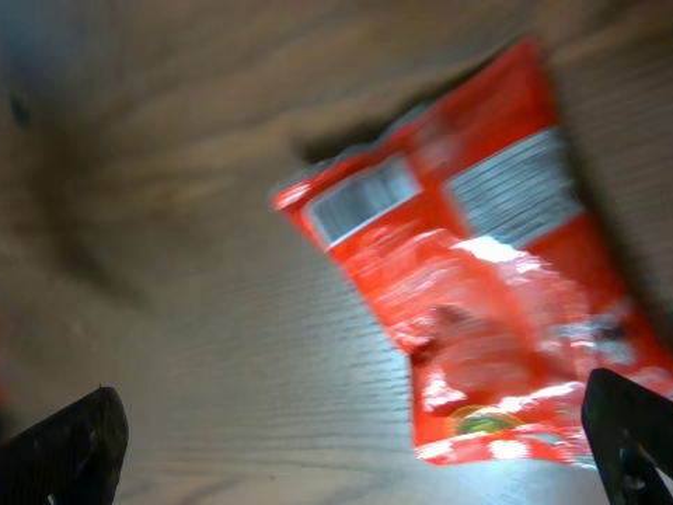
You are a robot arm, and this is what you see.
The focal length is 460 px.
What is the forward (approach-axis) distance from the jaw tips to the barcode seen at column 379, row 188?
(1) 90 millimetres
(2) 419 millimetres
(3) 194 millimetres
=> 1
How far must the end effector travel sideways and vertically to aim directly at the barcode seen at column 379, row 188?
(1) right: 13 millimetres, down: 22 millimetres
(2) right: 13 millimetres, up: 22 millimetres
=> 2
